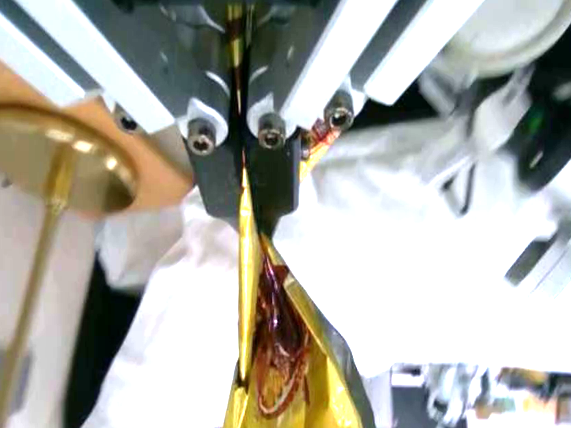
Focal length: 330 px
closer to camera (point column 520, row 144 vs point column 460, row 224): Point column 520, row 144
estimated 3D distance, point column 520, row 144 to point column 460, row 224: 11.5 inches
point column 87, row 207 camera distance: 25.0 inches
